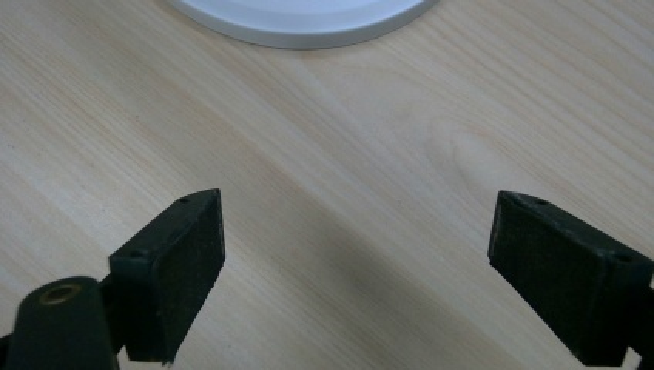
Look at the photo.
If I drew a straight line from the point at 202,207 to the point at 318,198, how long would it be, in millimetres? 80
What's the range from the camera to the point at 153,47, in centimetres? 16.9
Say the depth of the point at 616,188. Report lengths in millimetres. 167
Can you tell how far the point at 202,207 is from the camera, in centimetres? 8.4
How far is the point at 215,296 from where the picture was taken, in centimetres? 14.9
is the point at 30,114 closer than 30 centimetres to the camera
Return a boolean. true
